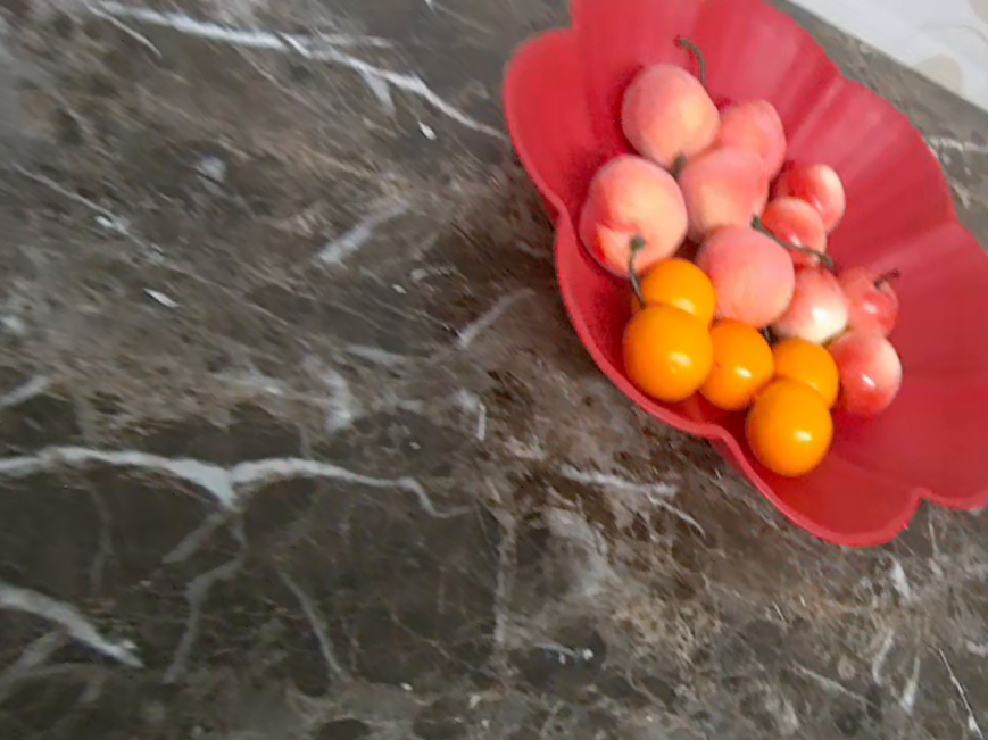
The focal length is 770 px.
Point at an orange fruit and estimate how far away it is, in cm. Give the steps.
Position in the image: (791, 420)
Edges: (757, 396), (821, 460)
Span in the image = √((821 − 757)² + (460 − 396)²) = 91 px
Real span ≈ 3.2 cm
Depth = focal length × real span / span in the image = 770 × 3.2 / 91 = 27.1 cm
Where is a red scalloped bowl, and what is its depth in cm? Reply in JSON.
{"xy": [936, 448], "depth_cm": 32.1}
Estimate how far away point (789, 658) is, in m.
0.284
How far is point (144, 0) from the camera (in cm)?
27.2
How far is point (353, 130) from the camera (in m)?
0.291
